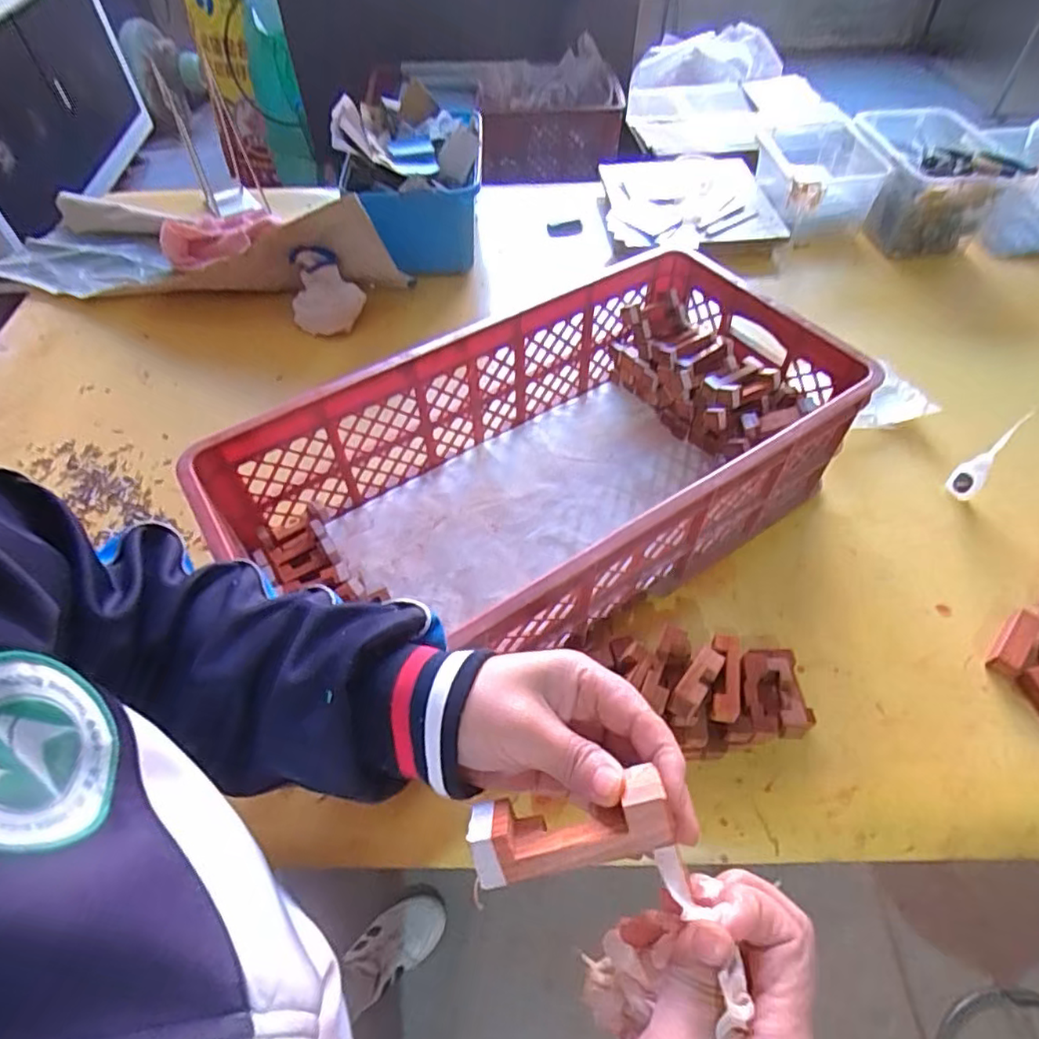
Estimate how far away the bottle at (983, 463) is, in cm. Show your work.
Edge pixels: (1033, 411), (956, 499)
Real size: about 13.9 cm
Size in the image = sqrt((1033 - 956)^2 + (499 - 411)^2) = 117 px
Focal length: about 610 px
Distance = focal length * real size / size in the image = 610 * 13.9 / 117 = 72.5 cm
